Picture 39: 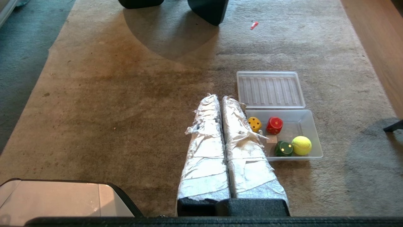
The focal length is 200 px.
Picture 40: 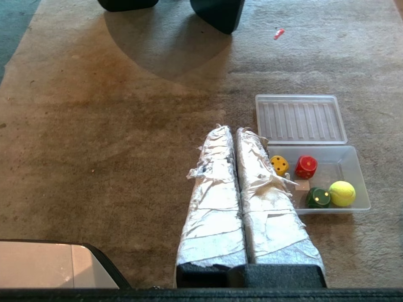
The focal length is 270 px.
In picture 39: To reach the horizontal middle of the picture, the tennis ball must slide left.
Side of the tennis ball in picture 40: right.
